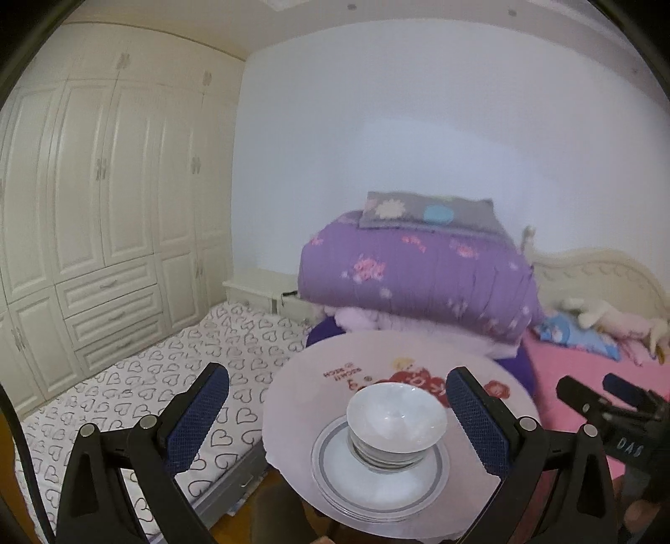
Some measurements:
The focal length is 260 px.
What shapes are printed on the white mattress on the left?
Heart outlines
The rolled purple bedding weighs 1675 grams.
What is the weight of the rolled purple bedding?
1675 grams
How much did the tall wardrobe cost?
The photo can't show what the wardrobe cost.
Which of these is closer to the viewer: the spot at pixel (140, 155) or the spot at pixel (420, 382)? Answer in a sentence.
The spot at pixel (420, 382) sits closer.
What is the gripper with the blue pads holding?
Nothing
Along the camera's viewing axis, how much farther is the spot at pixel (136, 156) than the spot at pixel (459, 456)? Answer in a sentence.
It's 776 mm deeper.
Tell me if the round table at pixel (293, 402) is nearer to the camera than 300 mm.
no
